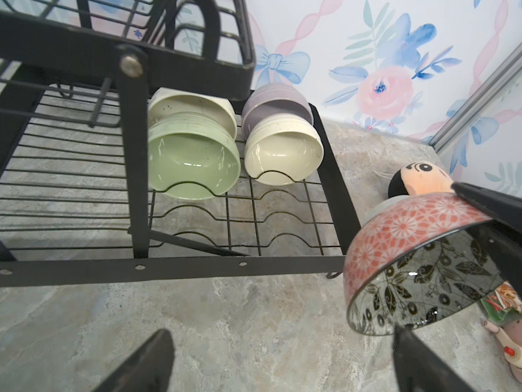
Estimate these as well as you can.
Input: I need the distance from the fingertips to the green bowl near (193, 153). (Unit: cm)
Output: 28.1cm
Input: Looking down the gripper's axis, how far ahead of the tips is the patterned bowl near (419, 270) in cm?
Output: 9.8cm
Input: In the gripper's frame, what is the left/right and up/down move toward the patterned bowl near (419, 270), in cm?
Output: Right: 11.0cm, down: 6.0cm
